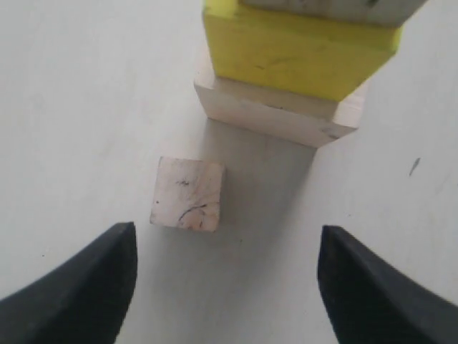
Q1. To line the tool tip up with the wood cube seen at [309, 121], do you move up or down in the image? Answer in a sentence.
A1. Move the hand up.

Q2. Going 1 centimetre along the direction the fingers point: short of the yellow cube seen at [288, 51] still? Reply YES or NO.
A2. YES

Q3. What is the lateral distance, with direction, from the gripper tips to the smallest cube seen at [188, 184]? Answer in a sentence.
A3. It comes to 2.4 centimetres left.

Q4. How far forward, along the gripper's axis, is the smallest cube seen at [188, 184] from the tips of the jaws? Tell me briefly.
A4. Something like 8.4 centimetres.

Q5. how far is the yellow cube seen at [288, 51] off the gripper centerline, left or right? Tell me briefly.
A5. Looks like 1.9 centimetres right.

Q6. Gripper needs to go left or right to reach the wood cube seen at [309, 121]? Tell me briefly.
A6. Right, judging by the image.

